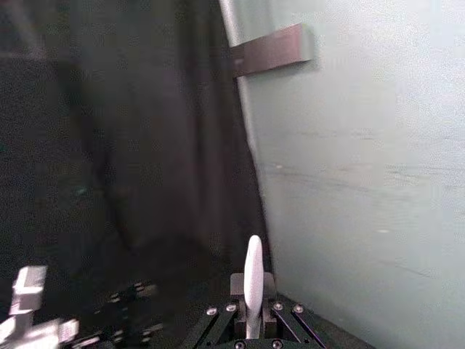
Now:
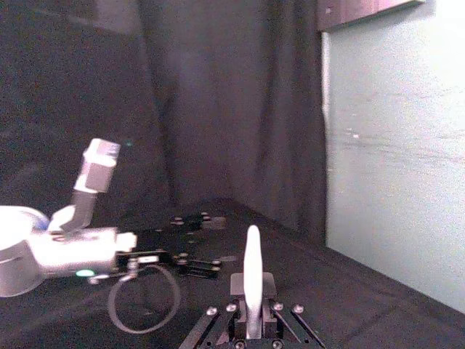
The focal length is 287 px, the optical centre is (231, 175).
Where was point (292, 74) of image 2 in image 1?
[217, 117]
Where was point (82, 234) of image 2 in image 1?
[27, 335]
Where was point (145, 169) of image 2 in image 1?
[92, 225]
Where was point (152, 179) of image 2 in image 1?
[100, 232]
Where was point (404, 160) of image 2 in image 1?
[318, 187]
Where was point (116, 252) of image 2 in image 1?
[60, 344]
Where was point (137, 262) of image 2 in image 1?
[80, 346]
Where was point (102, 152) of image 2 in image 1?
[29, 282]
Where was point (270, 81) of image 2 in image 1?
[198, 126]
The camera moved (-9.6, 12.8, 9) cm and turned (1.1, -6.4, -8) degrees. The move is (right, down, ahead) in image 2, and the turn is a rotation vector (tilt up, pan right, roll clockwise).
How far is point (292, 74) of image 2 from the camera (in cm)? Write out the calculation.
Match in image 1: (217, 117)
Lens distortion: small
Corrected for the turn = (217, 117) rotated by (-1.1, 6.4, 8) degrees = (257, 123)
Disparity in y = 123 - 74 = 49 px
Pixels from centre = 123 - 175 = -52 px
Depth = (focal length · move down - pixels from centre · move ahead) / disparity = (287 · 12.8 - (-52) · 9) / 49 = (3673.6 - (-468)) / 49 = 4141.6 / 49 = 84.5 cm
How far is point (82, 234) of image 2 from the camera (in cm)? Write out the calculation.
Match in image 1: (27, 335)
Lens distortion: small
Corrected for the turn = (27, 335) rotated by (-1.1, 6.4, 8) degrees = (51, 304)
Disparity in y = 304 - 234 = 70 px
Pixels from centre = 304 - 175 = 129 px
Depth = (focal length · move down - pixels from centre · move ahead) / disparity = (287 · 12.8 - 129 · 9) / 70 = (3673.6 - 1161) / 70 = 2512.6 / 70 = 35.9 cm
